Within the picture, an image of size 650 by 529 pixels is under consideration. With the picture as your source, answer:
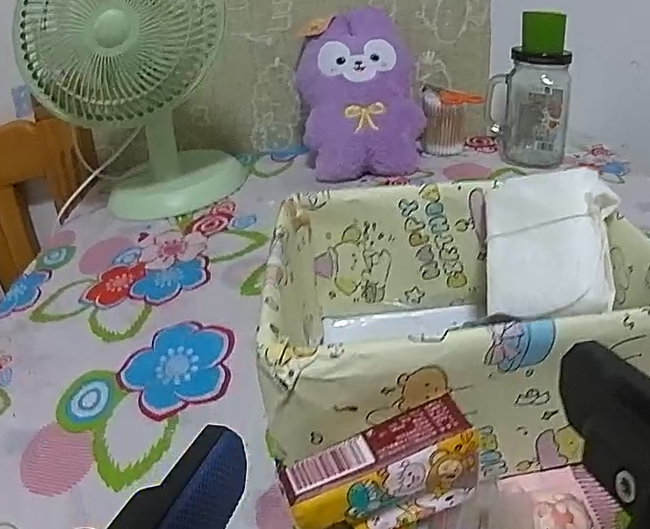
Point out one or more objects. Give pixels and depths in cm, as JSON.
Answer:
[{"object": "pale yellow fabric box", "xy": [414, 379], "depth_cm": 20.1}, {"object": "folded white cloth", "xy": [546, 246], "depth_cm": 28.1}]

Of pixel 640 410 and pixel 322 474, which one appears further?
pixel 322 474

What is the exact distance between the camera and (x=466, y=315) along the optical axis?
1.165 feet

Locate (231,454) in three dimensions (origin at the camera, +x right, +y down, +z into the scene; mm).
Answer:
(-22, 41, 113)

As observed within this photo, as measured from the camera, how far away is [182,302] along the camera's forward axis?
433 millimetres

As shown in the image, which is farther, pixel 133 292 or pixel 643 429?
pixel 133 292

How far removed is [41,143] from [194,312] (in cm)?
45.4

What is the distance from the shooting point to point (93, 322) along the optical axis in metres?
0.421

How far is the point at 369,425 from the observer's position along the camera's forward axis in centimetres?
21.3

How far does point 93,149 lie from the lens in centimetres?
72.6

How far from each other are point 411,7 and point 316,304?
48.7cm

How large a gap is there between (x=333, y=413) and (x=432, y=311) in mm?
173

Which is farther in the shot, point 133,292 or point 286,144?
point 286,144

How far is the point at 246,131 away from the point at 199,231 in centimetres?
24.5

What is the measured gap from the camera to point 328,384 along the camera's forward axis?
0.654 ft

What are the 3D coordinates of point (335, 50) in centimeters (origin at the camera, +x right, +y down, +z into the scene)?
(0.3, -25.3, 61.2)

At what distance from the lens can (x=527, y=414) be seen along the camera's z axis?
0.220 m

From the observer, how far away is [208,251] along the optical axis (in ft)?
1.660
